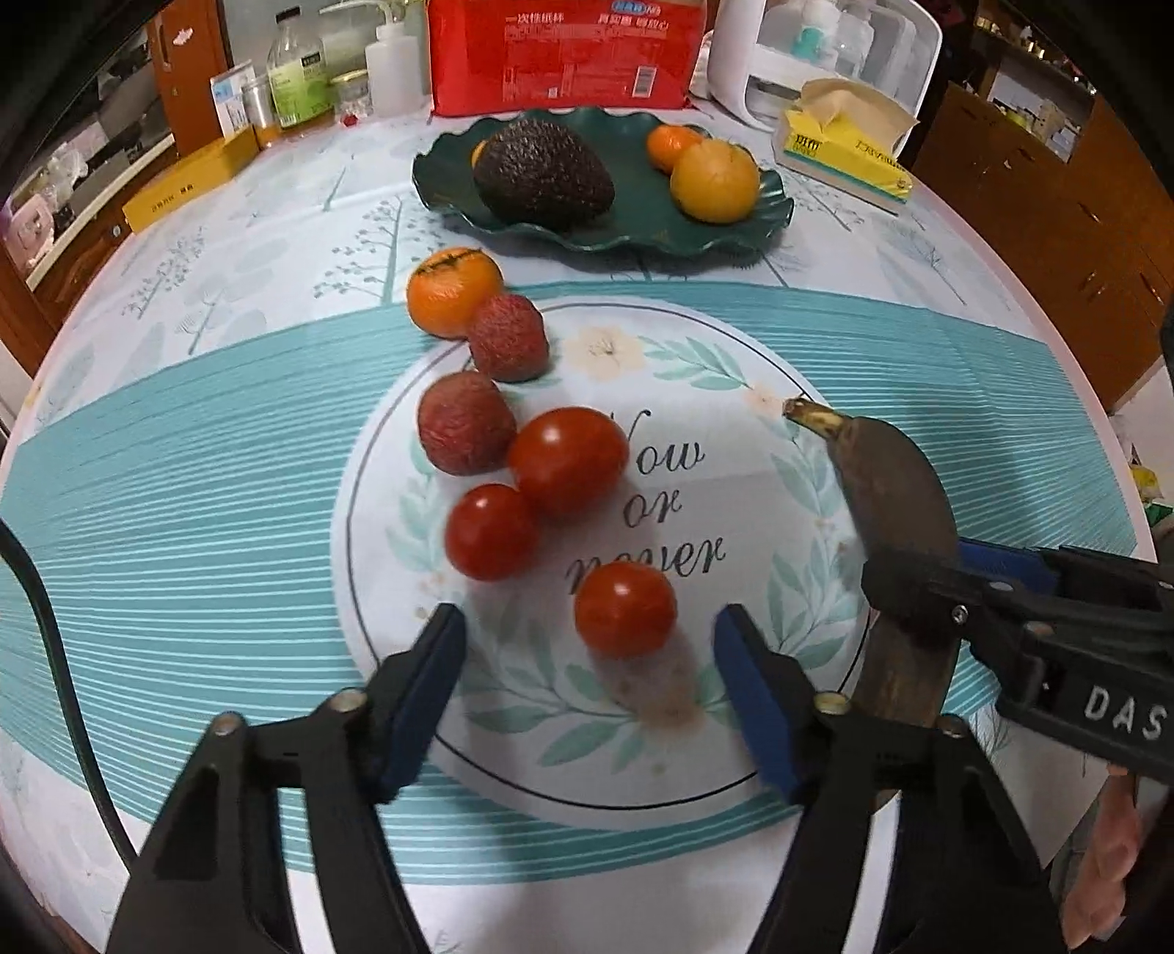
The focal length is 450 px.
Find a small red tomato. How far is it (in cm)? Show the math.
Location: (491, 531)
Endpoints: (471, 489), (506, 577)
Size in the image = √((506 - 471)² + (577 - 489)²) = 95 px
True size ≈ 2.6 cm
Depth = focal length × true size / size in the image = 450 × 2.6 / 95 = 12.3 cm
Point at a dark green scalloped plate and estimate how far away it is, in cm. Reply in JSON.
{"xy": [646, 220], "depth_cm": 22.0}
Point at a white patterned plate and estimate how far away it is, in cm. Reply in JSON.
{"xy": [731, 498], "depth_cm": 15.2}
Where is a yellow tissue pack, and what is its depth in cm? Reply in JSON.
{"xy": [853, 164], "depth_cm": 27.5}
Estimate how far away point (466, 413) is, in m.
0.128
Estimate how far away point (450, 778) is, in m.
0.107
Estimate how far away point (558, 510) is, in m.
0.128
